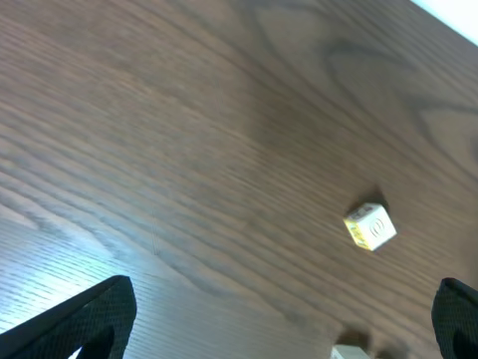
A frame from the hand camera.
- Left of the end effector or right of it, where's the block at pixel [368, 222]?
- right
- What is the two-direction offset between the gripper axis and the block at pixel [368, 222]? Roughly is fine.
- 0.08 meters right, 0.09 meters down
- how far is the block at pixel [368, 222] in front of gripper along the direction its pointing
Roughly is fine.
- 0.17 meters
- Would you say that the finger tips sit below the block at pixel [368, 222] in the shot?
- yes
